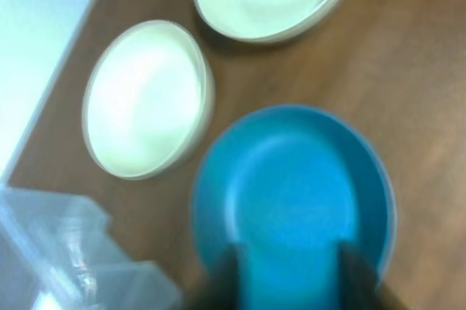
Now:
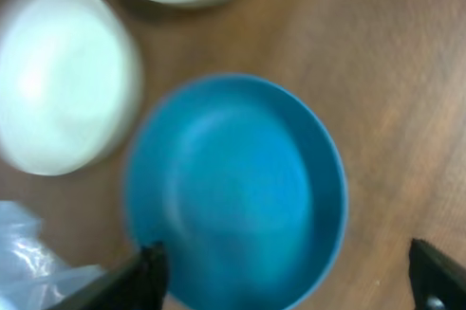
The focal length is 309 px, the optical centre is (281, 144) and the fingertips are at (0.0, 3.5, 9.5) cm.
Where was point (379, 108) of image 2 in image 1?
[427, 145]
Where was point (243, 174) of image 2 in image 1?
[295, 196]
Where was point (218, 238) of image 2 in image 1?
[269, 249]
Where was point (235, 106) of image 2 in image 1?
[294, 135]
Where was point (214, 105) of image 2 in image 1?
[275, 133]
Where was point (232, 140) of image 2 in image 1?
[288, 165]
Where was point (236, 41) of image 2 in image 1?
[300, 75]
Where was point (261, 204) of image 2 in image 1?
[310, 224]
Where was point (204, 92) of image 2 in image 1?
[270, 119]
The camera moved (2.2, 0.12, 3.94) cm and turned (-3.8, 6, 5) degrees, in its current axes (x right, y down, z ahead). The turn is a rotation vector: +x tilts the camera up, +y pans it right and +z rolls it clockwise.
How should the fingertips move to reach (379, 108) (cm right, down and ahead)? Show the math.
Same point in image 1: (427, 145)
Lens distortion: small
With the camera's turn undone = (427, 145) rotated by (3.8, -6, -5) degrees = (388, 114)
Disparity in x = 388 - 379 = 9 px, too small to triangulate
Estimated depth ~ 26.5 cm
Right of the camera = (x - centre x) * depth / focal length = (379 - 281) * 26.5 / 309 = 8.4 cm
Down from the camera = (y - centre y) * depth / focal length = (108 - 144) * 26.5 / 309 = -3.1 cm
From the fingertips = (right, down, depth) - fingertips = (8.4, -3.1, 26.5) - (0.0, 3.5, 9.5) = (8.4, -6.6, 17.0) cm
Would closing now pinch that exact spot? no
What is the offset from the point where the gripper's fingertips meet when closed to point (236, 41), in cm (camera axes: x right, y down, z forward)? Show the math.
Same point in image 1: (300, 75)
Lens distortion: small
With the camera's turn undone = (300, 75) rotated by (3.8, -6, -5) degrees = (261, 53)
Disparity in x = 261 - 236 = 25 px
Pixels from centre = 261 - 281 = -20 px
Depth = (focal length * move right - pixels from centre * move ahead) / disparity = (309 * 2.2 - (-20) * 3.94) / 25 = (679.8 - (-78.8)) / 25 = 758.6 / 25 = 30.3 cm
Right of the camera = (x - centre x) * depth / focal length = (236 - 281) * 30.3 / 309 = -4.4 cm
Down from the camera = (y - centre y) * depth / focal length = (41 - 144) * 30.3 / 309 = -10.1 cm
From the fingertips = (right, down, depth) - fingertips = (-4.4, -10.1, 30.3) - (0.0, 3.5, 9.5) = (-4.4, -13.6, 20.8) cm
Would closing now pinch that exact spot? no
